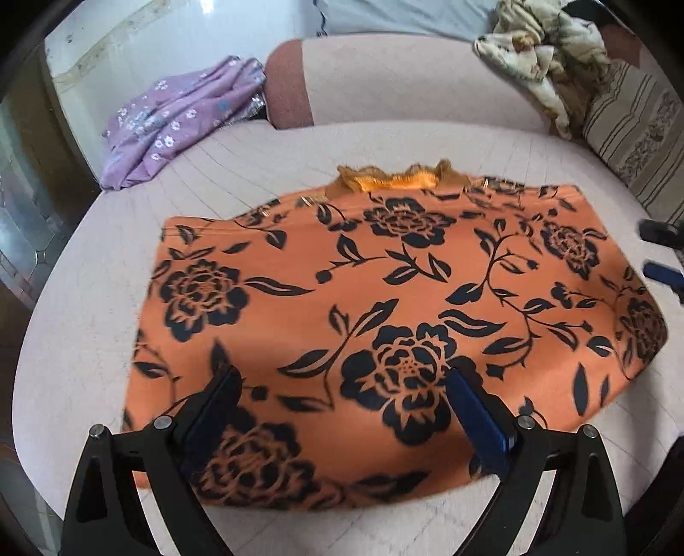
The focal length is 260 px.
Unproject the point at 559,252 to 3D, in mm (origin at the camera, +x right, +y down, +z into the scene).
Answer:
(210, -39, 185)

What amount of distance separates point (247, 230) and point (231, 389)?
0.560ft

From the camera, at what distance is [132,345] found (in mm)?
184

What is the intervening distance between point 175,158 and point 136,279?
349 millimetres

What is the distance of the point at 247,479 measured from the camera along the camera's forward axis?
0.106m

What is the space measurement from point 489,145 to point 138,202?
2.119 feet

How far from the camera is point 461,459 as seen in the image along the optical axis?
10.3 centimetres

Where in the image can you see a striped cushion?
(633,137)

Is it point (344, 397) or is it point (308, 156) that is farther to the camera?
point (308, 156)

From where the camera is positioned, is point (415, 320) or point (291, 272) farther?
point (291, 272)

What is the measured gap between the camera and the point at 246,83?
418mm

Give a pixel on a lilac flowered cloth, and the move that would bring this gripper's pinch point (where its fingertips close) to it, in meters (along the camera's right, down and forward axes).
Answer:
[180, 120], offset (-0.339, -0.400, 0.254)

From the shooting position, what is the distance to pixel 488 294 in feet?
0.539

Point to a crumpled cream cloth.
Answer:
(543, 55)

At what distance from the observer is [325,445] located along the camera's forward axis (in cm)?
11.6

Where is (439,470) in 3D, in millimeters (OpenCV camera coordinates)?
(49, 87, 102)

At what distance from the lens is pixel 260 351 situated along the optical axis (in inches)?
5.91

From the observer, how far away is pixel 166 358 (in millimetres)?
146

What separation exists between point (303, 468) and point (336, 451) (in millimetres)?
19

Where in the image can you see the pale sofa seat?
(84, 300)

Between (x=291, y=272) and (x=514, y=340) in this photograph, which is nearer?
(x=514, y=340)
